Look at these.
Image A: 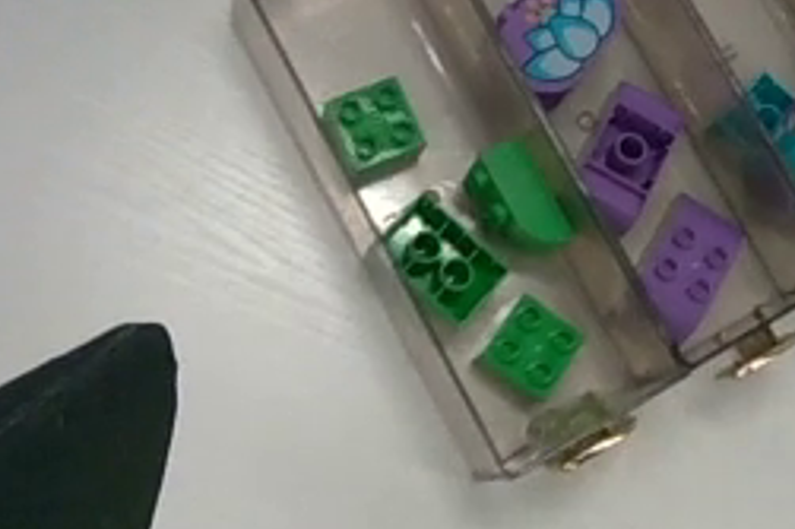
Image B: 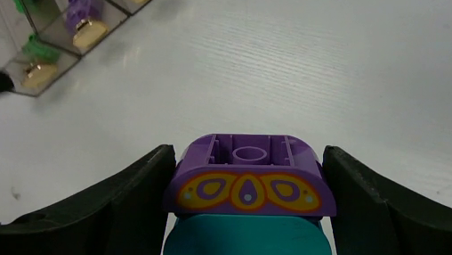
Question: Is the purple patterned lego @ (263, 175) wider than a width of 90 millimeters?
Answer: No.

